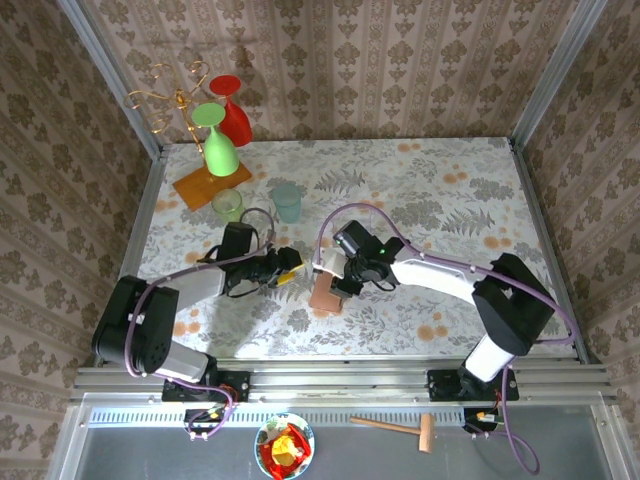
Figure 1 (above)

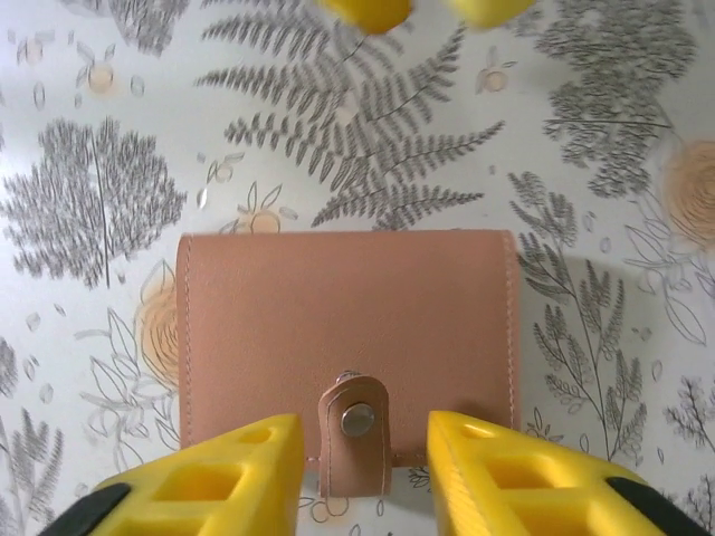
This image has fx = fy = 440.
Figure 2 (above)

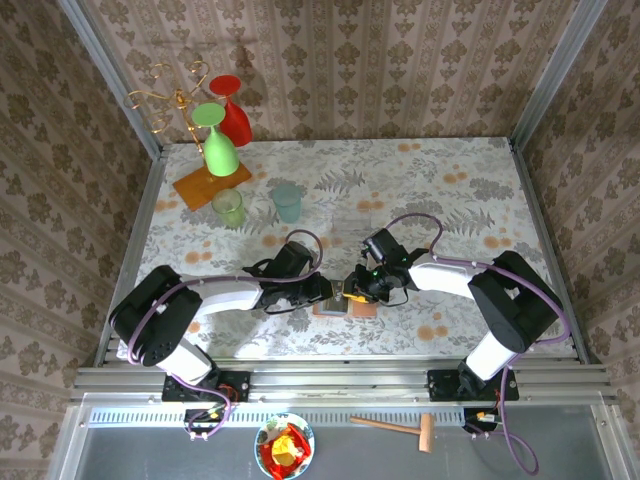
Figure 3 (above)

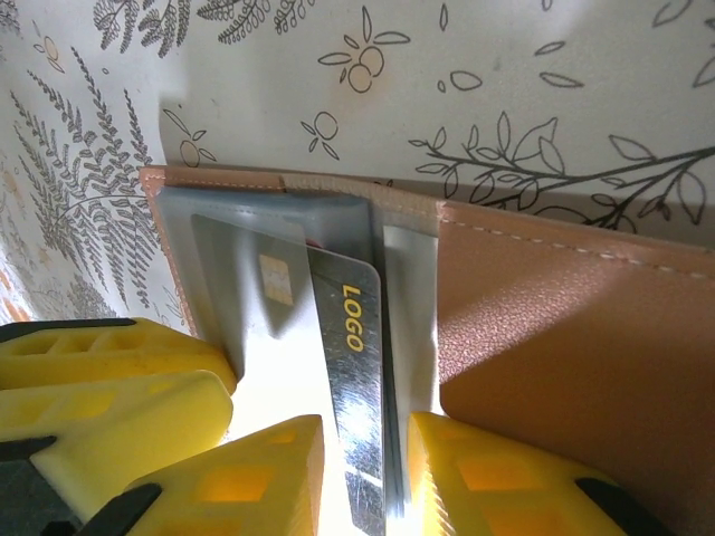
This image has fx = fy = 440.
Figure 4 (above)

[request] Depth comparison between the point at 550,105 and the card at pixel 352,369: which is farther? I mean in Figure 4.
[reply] card at pixel 352,369
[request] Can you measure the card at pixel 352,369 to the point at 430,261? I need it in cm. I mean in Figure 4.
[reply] 3.1
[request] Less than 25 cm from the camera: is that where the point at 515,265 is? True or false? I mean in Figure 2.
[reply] True.
